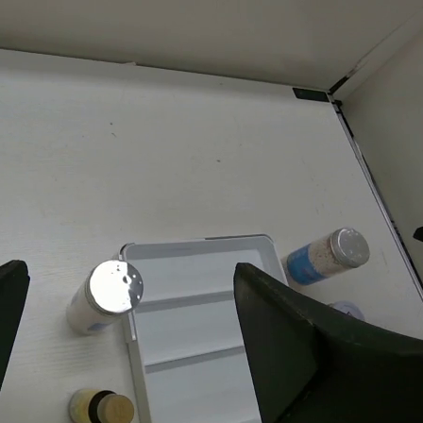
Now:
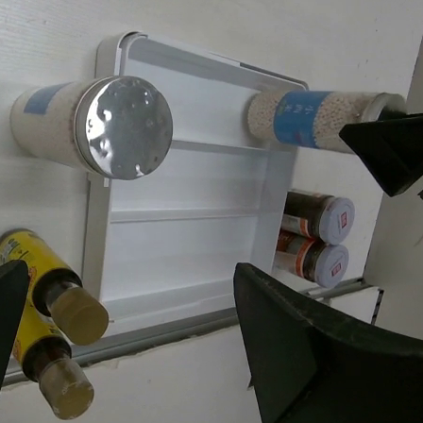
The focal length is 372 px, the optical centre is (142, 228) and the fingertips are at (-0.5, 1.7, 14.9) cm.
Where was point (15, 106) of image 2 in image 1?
[67, 306]
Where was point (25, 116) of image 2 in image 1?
[71, 308]
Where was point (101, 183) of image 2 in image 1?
[131, 339]
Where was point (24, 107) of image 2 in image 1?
[70, 303]
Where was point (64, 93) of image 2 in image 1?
[82, 282]
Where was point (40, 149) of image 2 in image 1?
[81, 323]
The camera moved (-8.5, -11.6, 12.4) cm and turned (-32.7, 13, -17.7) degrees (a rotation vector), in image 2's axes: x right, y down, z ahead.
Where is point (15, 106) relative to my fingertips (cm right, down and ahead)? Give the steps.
Same point in image 1: (67, 306)
Lens distortion: small
Without the rotation = (67, 306) rotated by (32.7, -13, 17.7) degrees = (-24, 39)
Parallax in y = 39 - 106 = -67 px
Pixels from centre = 39 - 228 = -189 px
Depth = (focal length * move down - pixels from centre * move ahead) / parallax = (372 * (-11.6) - (-189) * 12.4) / (-67) = (-4315.2 - (-2343.6)) / (-67) = -1971.6 / (-67) = 29.4 cm
Right of the camera = (x - centre x) * depth / focal length = (15 - 142) * 29.4 / 372 = -10.0 cm
Down from the camera = (y - centre y) * depth / focal length = (106 - 228) * 29.4 / 372 = -9.6 cm
Offset = (right, down, depth) - fingertips = (-10.0, -9.6, 29.4) - (-0.5, 1.7, 14.9) = (-9.5, -11.3, 14.5) cm
Between the fingers? no
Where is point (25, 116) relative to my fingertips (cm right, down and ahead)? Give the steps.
Same point in image 1: (71, 308)
Lens distortion: small
Without the rotation = (71, 308) rotated by (32.7, -13, 17.7) degrees = (-19, 43)
Parallax in y = 43 - 116 = -73 px
Pixels from centre = 43 - 228 = -185 px
Depth = (focal length * move down - pixels from centre * move ahead) / parallax = (372 * (-11.6) - (-185) * 12.4) / (-73) = (-4315.2 - (-2294)) / (-73) = -2021.2 / (-73) = 27.7 cm
Right of the camera = (x - centre x) * depth / focal length = (25 - 142) * 27.7 / 372 = -8.7 cm
Down from the camera = (y - centre y) * depth / focal length = (116 - 228) * 27.7 / 372 = -8.3 cm
Offset = (right, down, depth) - fingertips = (-8.7, -8.3, 27.7) - (-0.5, 1.7, 14.9) = (-8.2, -10.0, 12.8) cm
Between the fingers? no
